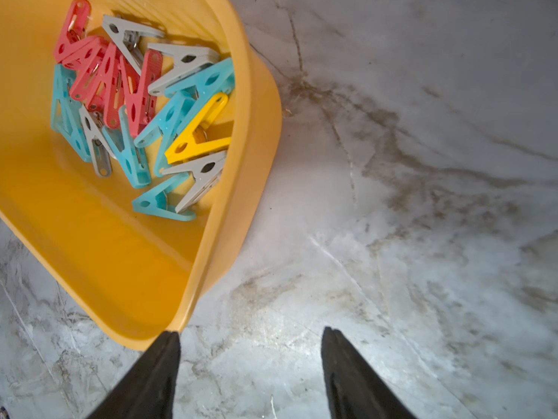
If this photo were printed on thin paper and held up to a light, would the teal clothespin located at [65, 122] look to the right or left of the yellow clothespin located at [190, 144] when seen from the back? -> right
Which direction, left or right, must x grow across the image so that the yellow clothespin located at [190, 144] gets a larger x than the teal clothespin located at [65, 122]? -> right
